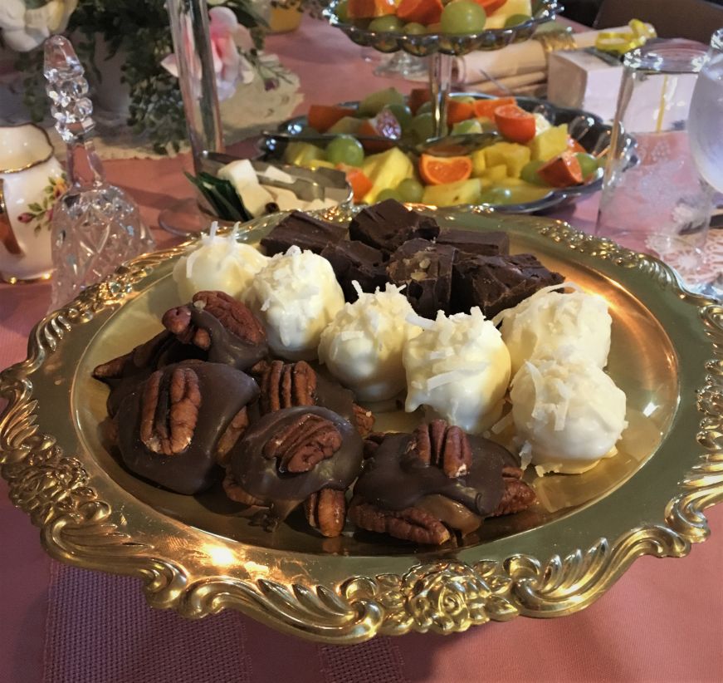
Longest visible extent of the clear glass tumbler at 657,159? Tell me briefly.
Approximately 12.1 cm.
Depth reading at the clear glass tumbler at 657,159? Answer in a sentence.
It's 63.8 cm away.
